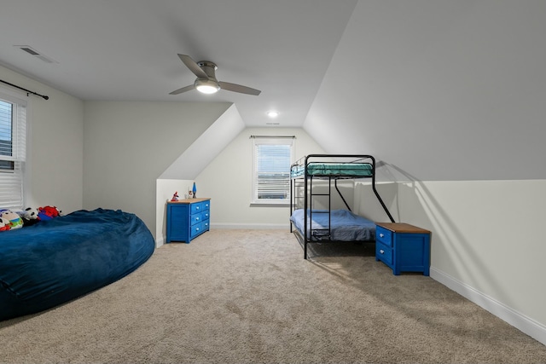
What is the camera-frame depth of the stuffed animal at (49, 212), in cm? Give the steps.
Edges: (37, 215), (61, 211)
True span across the view ≈ 31.9 cm
Span in the image = √((61 − 37)² + (215 − 211)²) = 24 px
Focal length ≈ 250 px
Depth = focal length × true span / span in the image = 250 × 31.9 / 24 = 332.3 cm
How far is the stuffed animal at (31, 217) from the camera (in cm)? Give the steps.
Edges: (20, 217), (39, 212)
True span across the view ≈ 23.1 cm
Span in the image = √((39 − 20)² + (217 − 212)²) = 20 px
Depth = focal length × true span / span in the image = 250 × 23.1 / 20 = 288.8 cm
